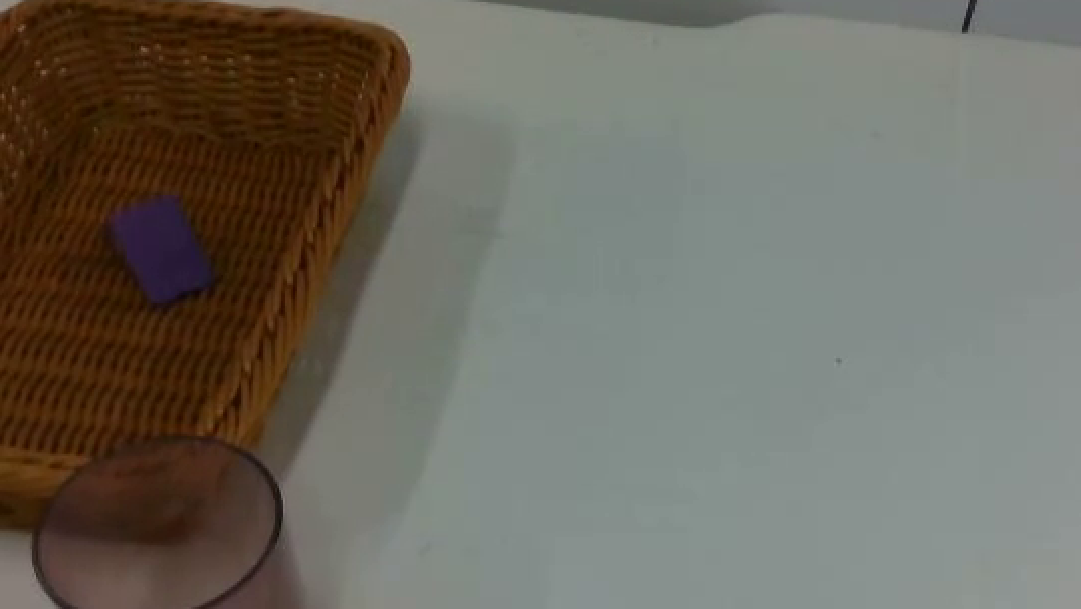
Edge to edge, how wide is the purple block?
It's about 0.030m across.
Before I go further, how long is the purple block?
0.043m or so.
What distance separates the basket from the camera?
It's roughly 0.605m from the lens.
